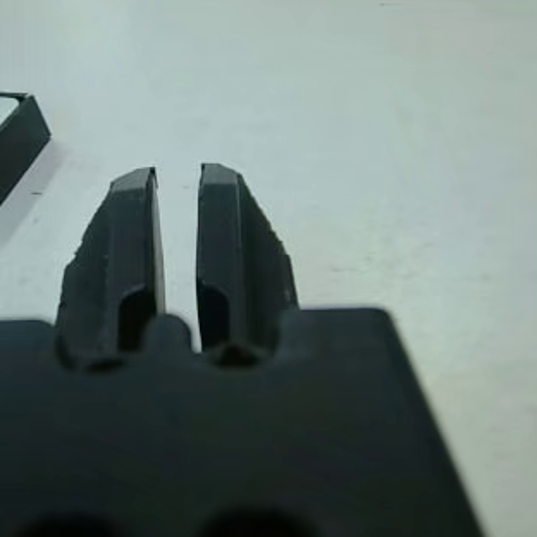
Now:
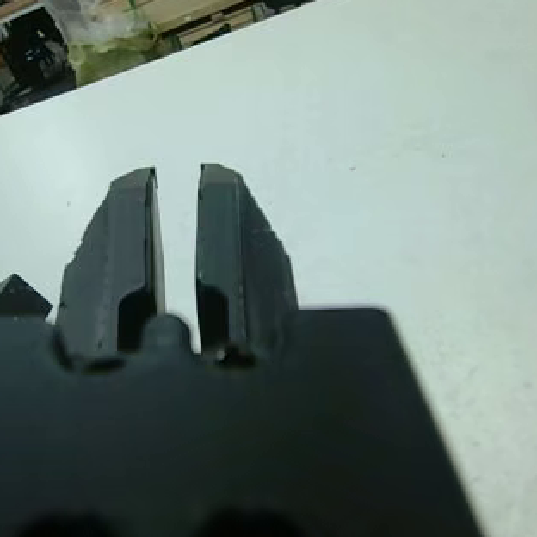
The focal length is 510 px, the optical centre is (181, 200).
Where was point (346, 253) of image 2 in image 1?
[339, 92]
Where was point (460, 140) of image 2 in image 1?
[529, 1]
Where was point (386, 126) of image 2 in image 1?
out of view
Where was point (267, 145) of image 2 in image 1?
out of view
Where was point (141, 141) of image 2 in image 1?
out of view
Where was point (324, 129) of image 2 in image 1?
out of view
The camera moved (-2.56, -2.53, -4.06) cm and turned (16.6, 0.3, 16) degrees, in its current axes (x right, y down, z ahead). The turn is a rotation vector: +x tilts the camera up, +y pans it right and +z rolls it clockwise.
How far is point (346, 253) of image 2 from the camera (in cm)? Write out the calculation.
Same point in image 1: (339, 92)
Lens distortion: small
Without the rotation = (339, 92) rotated by (-16.6, -0.3, -16) degrees = (317, 202)
Parallax in y = 202 − 253 = -51 px
Pixels from centre = 202 − 200 = 2 px
Depth = (focal length × move down − pixels from centre × move ahead) / parallax = (510 × (-2.53) − 2 × (-4.06)) / (-51) = (-1290.3 − (-8.12)) / (-51) = -1282.18 / (-51) = 25.1 cm
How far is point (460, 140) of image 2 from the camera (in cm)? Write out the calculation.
Same point in image 1: (529, 1)
Lens distortion: small
Without the rotation = (529, 1) rotated by (-16.6, -0.3, -16) degrees = (452, 79)
Parallax in y = 79 − 140 = -61 px
Pixels from centre = 79 − 200 = -121 px
Depth = (focal length × move down − pixels from centre × move ahead) / parallax = (510 × (-2.53) − (-121) × (-4.06)) / (-61) = (-1290.3 − 491.26) / (-61) = -1781.56 / (-61) = 29.2 cm
